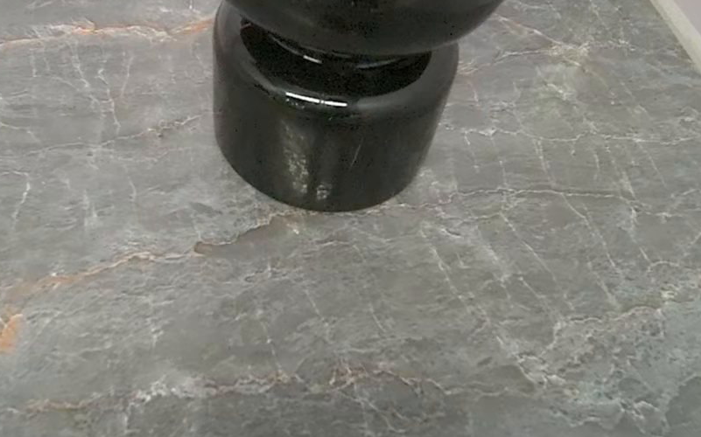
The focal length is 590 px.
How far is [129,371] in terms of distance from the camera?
0.17 meters

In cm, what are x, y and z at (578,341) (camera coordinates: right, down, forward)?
(7.4, 3.7, 21.0)

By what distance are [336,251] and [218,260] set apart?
0.139ft

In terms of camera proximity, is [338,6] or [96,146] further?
[96,146]

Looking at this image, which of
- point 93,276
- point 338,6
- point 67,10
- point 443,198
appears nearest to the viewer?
point 338,6

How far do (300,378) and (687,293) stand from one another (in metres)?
0.14

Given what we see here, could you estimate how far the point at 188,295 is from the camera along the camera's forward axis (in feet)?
0.63

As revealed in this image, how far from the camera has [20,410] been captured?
0.527 feet

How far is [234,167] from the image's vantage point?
0.726 ft

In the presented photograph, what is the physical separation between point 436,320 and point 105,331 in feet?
0.35

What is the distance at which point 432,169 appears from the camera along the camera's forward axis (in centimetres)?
24.4

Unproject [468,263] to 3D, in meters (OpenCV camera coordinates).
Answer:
(0.041, 0.014, 0.220)

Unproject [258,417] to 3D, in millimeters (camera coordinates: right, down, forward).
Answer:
(-28, 54, 174)

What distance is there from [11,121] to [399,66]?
0.16 m

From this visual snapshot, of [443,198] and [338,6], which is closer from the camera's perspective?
[338,6]

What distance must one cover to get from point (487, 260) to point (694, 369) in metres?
0.07

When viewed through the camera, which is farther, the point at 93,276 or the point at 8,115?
the point at 8,115

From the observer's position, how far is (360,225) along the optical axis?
222mm

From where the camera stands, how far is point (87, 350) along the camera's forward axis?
0.571 feet

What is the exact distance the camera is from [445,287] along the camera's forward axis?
0.21 meters

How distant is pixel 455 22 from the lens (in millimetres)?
169

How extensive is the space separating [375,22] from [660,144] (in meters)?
0.17

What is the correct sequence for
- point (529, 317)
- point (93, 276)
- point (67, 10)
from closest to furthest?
point (93, 276) → point (529, 317) → point (67, 10)
